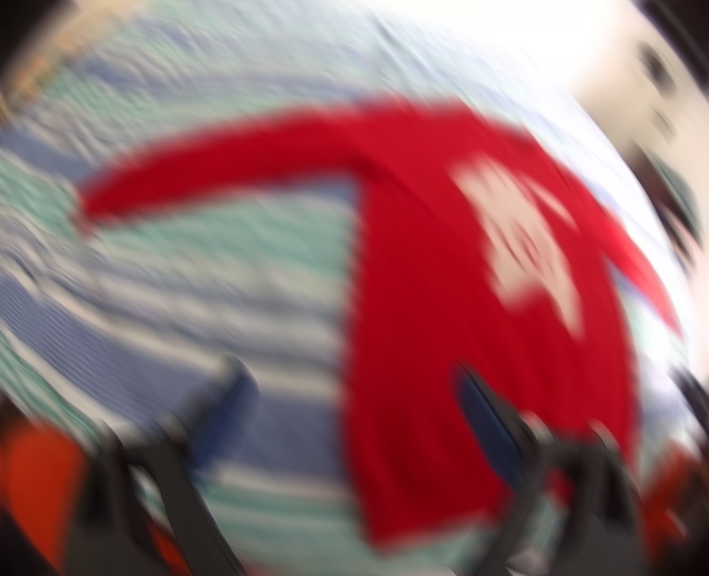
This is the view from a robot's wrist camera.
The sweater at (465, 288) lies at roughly 0.202m from the camera.
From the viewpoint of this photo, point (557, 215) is 0.278m away.
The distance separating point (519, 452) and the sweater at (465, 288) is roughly 0.159m.
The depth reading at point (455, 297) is 0.197m.
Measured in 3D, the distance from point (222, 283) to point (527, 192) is 0.362m.
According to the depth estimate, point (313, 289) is 0.190m from the camera.
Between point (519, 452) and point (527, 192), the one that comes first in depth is point (519, 452).
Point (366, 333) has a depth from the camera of 0.179m.
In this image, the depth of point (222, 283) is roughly 0.183m.
